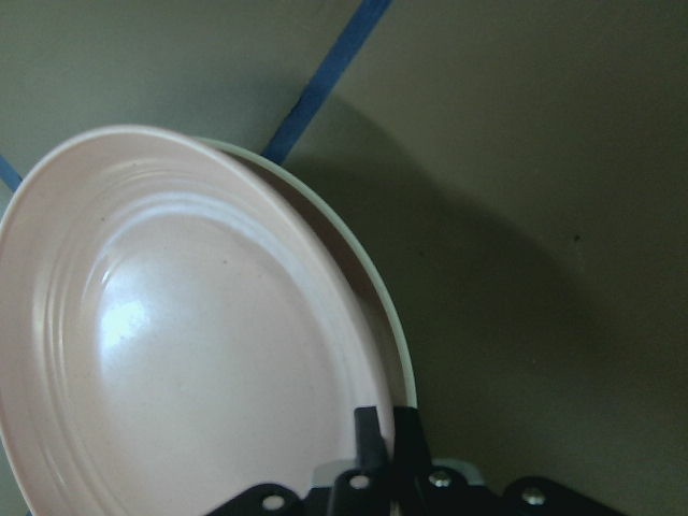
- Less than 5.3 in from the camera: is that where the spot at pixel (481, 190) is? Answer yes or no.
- No.
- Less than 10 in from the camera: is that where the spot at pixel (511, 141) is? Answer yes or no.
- Yes.
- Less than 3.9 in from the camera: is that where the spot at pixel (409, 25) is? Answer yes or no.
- No.
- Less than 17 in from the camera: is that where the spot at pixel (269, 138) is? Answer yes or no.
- Yes.
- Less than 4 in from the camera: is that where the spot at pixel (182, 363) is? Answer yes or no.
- No.
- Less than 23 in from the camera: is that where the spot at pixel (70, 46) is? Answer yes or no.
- Yes.
